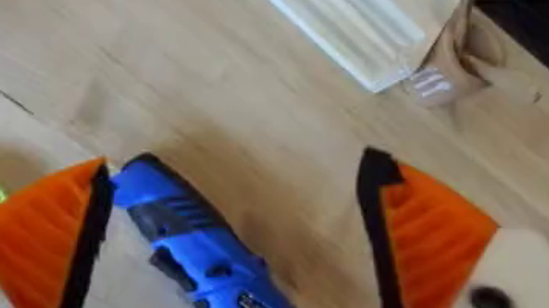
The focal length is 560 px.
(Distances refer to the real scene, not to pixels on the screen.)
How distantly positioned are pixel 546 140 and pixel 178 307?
389 millimetres

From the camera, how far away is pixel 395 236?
149 millimetres

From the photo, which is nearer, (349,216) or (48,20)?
(48,20)

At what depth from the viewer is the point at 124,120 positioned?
39.3 cm

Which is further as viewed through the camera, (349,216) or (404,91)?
(404,91)

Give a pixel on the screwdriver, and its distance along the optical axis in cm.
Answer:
[221,279], 32.3 cm

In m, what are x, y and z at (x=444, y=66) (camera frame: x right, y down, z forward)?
(0.134, -0.069, 0.464)

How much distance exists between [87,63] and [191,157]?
101 millimetres

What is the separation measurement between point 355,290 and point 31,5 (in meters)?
0.317

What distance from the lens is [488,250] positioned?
13.9cm

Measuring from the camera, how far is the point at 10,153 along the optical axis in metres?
0.354

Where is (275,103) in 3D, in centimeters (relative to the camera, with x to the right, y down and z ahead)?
(0.0, -4.0, 45.0)

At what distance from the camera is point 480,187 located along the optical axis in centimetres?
51.3

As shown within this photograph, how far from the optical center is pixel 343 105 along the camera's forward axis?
18.76 inches

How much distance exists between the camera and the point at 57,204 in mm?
151

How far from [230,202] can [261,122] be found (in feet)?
0.230

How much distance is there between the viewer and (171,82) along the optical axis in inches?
16.41
